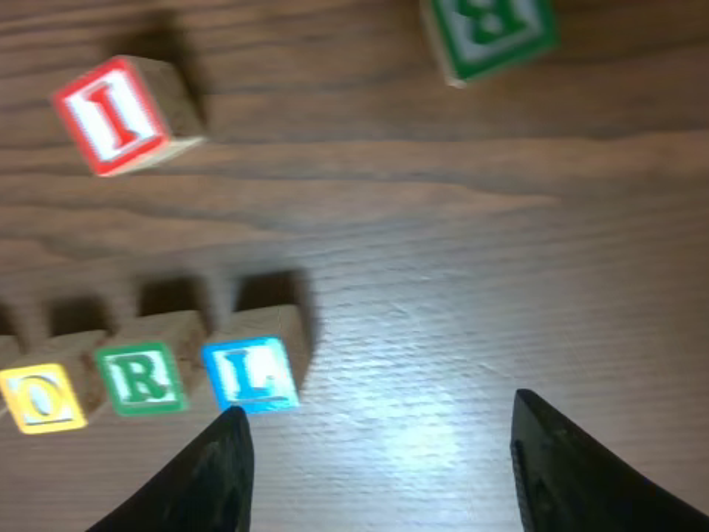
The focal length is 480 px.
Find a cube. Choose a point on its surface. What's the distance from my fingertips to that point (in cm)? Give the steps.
Where the fingertips would meet: pixel (366, 439), depth ≈ 9.5 cm
Cube: pixel (127, 113), depth ≈ 15.2 cm
Ahead = object depth − fingertip depth = 15.2 − 9.5 = 5.7 cm
Right of the fingertips ≈ -7.6 cm
Down from the fingertips ≈ -8.3 cm
Straight-line distance = √(ahead² + right² + down²) = √(5.7² + (-7.6)² + (-8.3)²) = 12.6 cm
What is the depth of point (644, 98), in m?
0.16
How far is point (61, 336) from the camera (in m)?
0.21
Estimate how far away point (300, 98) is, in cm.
17.4
